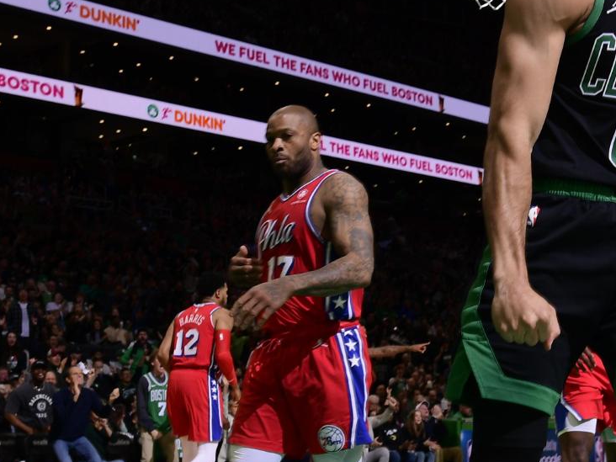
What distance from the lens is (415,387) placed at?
1643 cm

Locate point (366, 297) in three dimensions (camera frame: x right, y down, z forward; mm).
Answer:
(1213, 1368, 23932)

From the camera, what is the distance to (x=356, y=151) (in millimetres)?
26923

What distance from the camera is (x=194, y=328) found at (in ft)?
29.2

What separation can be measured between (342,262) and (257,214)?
2401 centimetres

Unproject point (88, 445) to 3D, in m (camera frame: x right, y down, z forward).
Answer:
(-2.21, 2.21, 12.29)

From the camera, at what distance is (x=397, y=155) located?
92.0 feet

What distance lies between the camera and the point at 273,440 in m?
4.43

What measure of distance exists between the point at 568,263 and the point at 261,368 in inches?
87.2

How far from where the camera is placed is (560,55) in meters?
2.63

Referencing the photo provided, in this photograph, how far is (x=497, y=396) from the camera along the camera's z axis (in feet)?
7.93

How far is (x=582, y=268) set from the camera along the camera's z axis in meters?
2.50

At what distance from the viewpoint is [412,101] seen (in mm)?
27922

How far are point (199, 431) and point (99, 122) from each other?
1924cm

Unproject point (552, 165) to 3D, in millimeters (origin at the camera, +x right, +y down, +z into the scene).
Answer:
(558, -152, 2612)

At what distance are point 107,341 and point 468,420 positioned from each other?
18.0 feet

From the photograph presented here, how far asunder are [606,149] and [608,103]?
112mm
